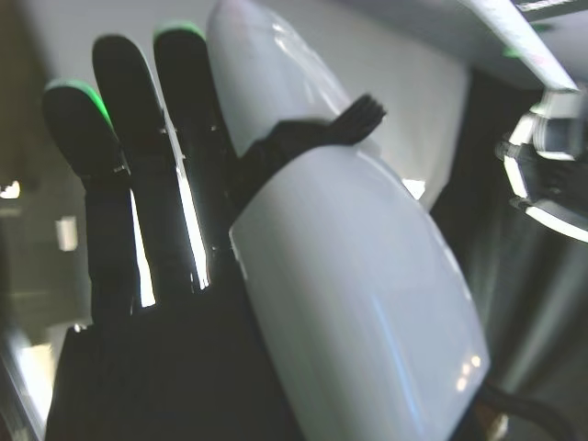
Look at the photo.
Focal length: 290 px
[request] i need the depth for the spot at pixel <560, 16>
[reply] 0.230 m
